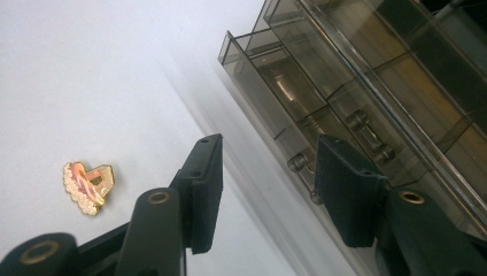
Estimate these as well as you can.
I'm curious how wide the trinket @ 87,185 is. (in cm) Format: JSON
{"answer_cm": 2.8}
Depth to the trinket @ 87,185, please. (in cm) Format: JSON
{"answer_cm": 15.9}
